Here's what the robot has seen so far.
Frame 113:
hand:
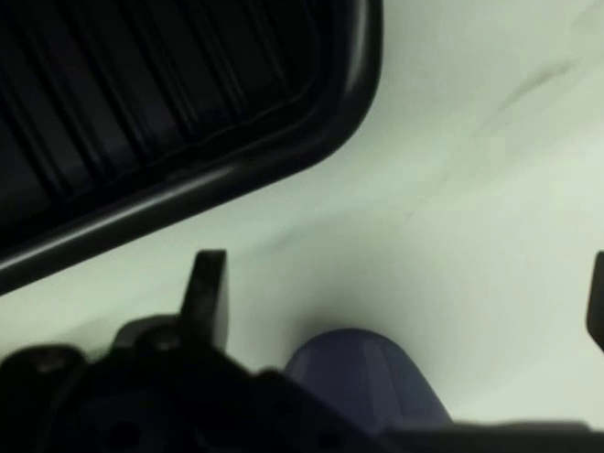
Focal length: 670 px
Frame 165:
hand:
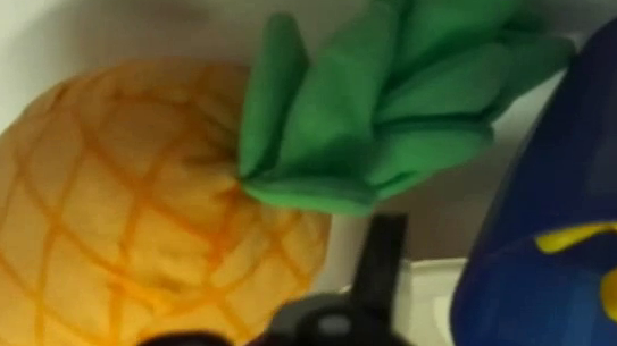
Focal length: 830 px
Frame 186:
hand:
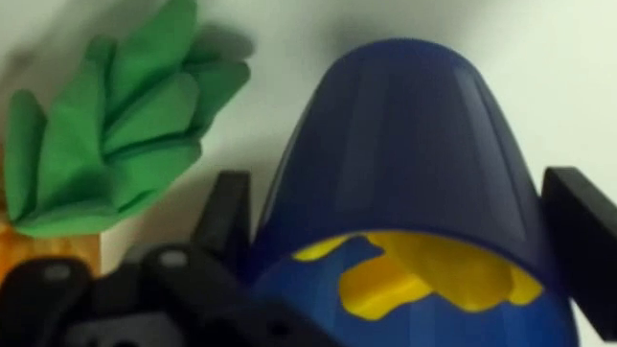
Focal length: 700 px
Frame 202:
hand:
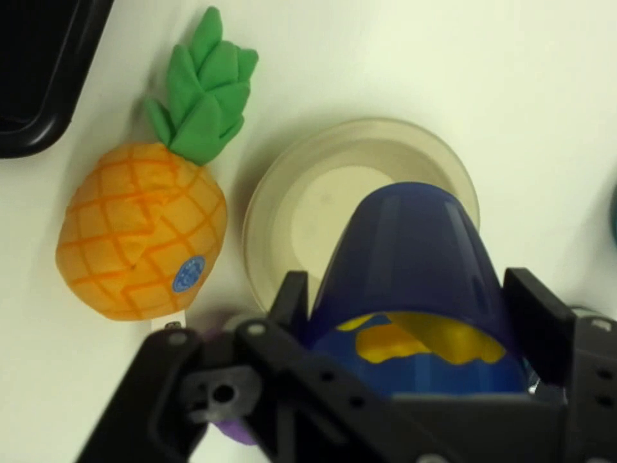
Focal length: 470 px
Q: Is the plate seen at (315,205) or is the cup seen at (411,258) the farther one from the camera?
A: the plate
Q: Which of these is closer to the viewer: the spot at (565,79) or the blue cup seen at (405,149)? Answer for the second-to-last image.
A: the blue cup seen at (405,149)
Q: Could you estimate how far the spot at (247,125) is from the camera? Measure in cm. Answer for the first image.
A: 22 centimeters
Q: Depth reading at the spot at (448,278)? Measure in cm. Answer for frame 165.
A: 22 centimeters
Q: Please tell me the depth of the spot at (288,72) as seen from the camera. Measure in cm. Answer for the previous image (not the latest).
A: 22 centimeters
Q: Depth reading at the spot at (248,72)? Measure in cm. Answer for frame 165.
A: 23 centimeters
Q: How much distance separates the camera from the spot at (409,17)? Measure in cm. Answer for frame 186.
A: 21 centimeters
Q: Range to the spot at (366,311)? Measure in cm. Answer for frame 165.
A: 12 centimeters
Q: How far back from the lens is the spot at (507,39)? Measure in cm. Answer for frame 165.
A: 18 centimeters
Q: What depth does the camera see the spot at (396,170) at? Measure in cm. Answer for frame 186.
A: 14 centimeters
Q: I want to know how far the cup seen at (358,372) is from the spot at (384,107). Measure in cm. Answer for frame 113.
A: 9 centimeters
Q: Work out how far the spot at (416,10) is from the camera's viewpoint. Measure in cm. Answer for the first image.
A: 21 centimeters
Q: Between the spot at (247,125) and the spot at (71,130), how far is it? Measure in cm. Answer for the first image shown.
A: 6 centimeters
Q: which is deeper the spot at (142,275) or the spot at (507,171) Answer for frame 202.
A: the spot at (507,171)
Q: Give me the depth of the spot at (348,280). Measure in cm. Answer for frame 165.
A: 29 centimeters
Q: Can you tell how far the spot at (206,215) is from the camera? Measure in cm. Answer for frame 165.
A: 20 centimeters
